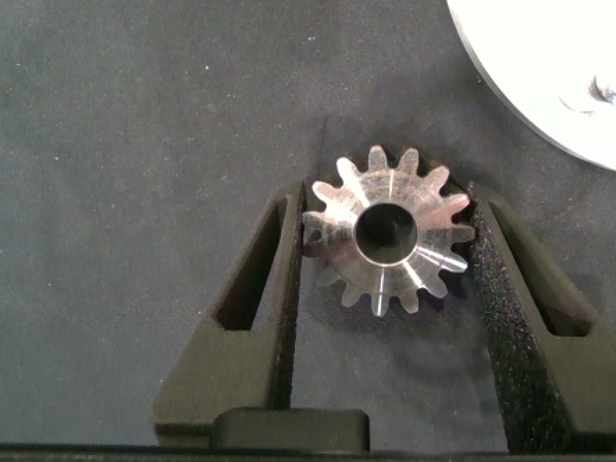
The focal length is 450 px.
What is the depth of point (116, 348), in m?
0.147
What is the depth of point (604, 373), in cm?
7.0
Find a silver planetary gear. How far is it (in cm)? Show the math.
Position in the image: (387, 245)
Edge pixels: (385, 151), (392, 299)
Span in pixels = √((392 − 385)² + (299 − 151)²) = 148 px
Physical span ≈ 3.7 cm
Distance from the camera = focal length × physical span / span in pixels = 450 × 3.7 / 148 = 11.2 cm
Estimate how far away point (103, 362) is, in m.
0.148
